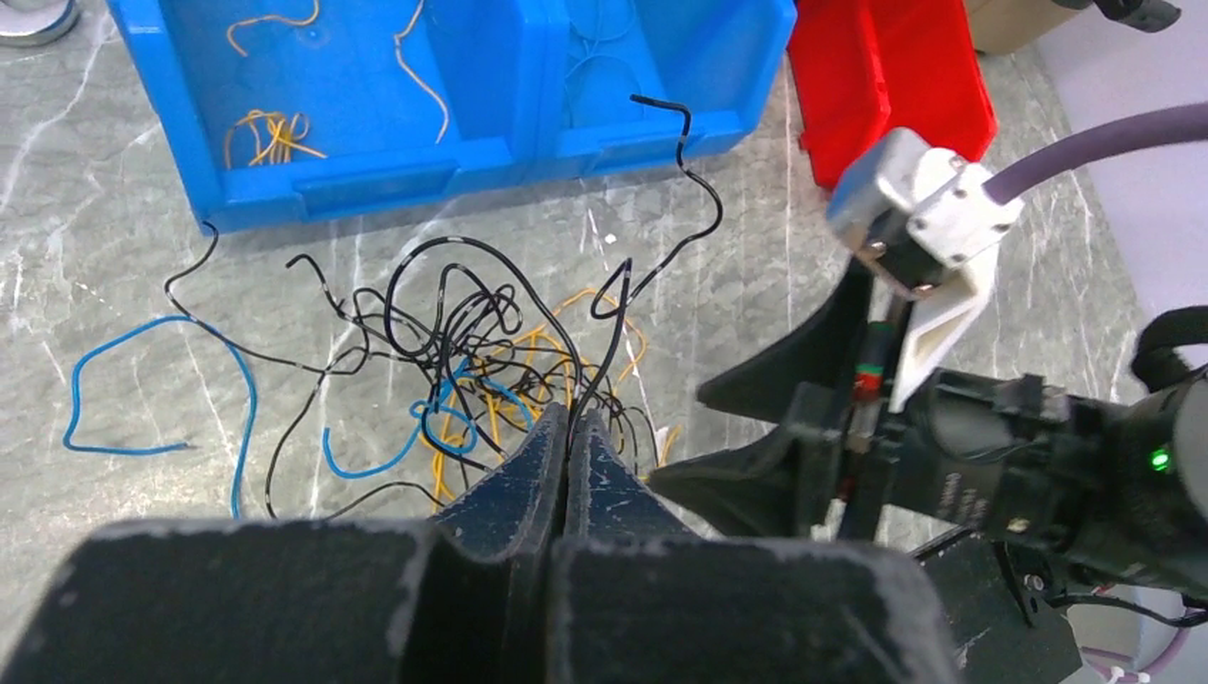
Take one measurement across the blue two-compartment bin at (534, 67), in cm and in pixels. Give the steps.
Physical span ≈ 30.1 cm
Opposite edges: (158, 115), (759, 115)
Span in pixels = 759 − 158 = 601 px
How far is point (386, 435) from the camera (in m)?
0.306
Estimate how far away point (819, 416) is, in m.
0.193
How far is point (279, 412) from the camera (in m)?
0.288
